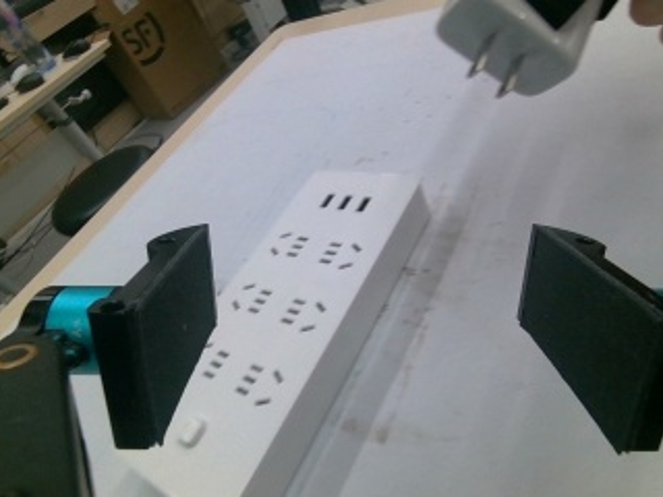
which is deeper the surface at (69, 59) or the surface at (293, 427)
surface at (69, 59)
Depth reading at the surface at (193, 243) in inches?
3.8
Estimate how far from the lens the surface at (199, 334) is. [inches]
3.9
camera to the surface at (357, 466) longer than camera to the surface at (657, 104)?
No
